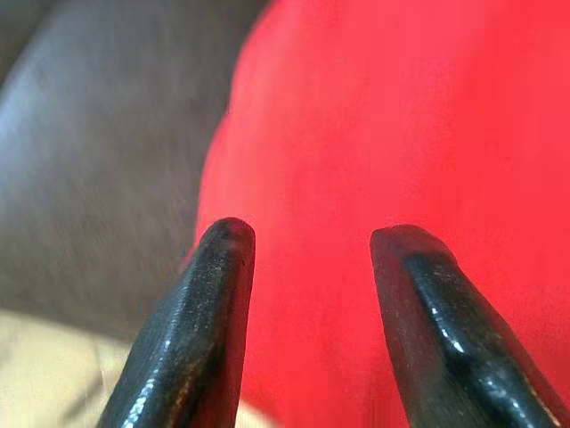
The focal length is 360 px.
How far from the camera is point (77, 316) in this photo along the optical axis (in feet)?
1.055

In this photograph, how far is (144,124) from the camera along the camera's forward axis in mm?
308

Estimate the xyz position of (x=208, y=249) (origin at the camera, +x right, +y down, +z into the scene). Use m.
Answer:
(-0.017, 0.007, 0.076)

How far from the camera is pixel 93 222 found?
299mm

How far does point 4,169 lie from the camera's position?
32.9 centimetres

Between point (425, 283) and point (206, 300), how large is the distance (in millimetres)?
40

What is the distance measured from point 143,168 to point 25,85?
0.187 meters

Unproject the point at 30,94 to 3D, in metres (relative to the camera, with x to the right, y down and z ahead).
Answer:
(-0.256, -0.120, 0.353)

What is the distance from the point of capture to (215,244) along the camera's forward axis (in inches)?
3.05

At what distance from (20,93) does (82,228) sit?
174 millimetres

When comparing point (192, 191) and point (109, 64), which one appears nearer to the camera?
point (192, 191)

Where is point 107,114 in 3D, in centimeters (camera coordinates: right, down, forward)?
(-16.2, -9.0, 32.0)

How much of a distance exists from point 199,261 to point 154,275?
0.768ft

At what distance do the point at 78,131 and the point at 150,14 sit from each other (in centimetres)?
14.7

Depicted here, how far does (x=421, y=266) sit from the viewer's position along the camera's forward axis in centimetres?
7.0

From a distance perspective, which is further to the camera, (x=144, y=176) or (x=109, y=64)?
(x=109, y=64)

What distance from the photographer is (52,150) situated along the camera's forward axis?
0.322 m

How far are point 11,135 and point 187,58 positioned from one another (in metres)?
0.184

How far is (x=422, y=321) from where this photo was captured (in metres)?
0.063

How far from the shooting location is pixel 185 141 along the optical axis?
29.5 centimetres
